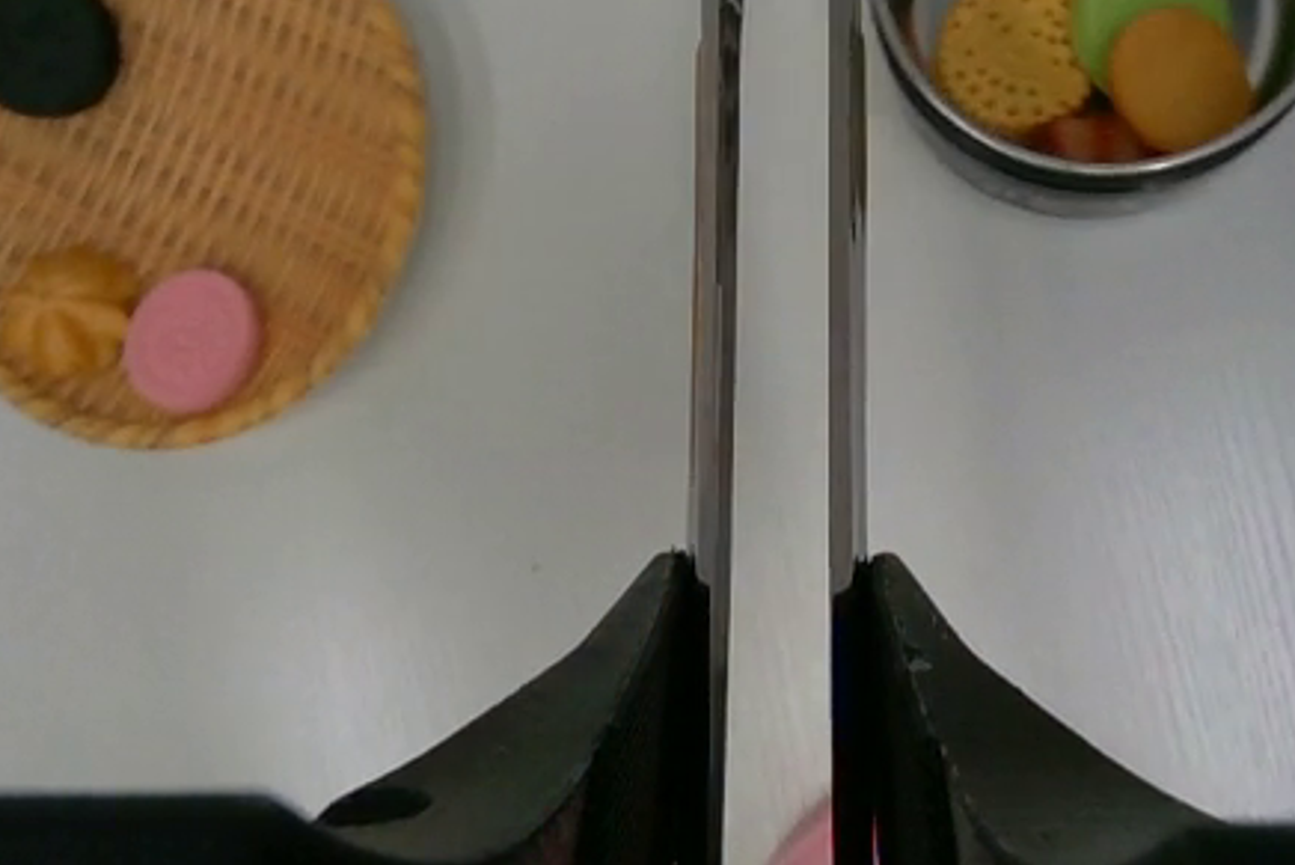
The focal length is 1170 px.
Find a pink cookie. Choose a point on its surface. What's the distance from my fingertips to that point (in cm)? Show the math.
Where the fingertips would meet: at (775, 569), depth ≈ 14.9 cm
Pink cookie: at (194, 334), depth ≈ 35.0 cm
Ahead = object depth - fingertip depth = 35.0 - 14.9 = 20.1 cm
Right of the fingertips ≈ -18.1 cm
Down from the fingertips ≈ -4.3 cm
Distance = sqrt(ahead^2 + right^2 + down^2) = sqrt(20.1^2 + (-18.1)^2 + (-4.3)^2) = 27.4 cm
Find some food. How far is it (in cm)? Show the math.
Position in the image: (1005, 60)
Edges: (937, 64), (1069, 43)
Span in pixels = sqrt((1069 - 937)^2 + (64 - 43)^2) = 134 px
True span ≈ 3.7 cm
Distance from the camera = focal length * true span / span in pixels = 1170 * 3.7 / 134 = 32.3 cm
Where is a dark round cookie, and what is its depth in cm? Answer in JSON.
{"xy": [37, 31], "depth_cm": 35.7}
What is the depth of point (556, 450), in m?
0.355
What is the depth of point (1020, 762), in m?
0.082
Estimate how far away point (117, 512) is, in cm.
37.4
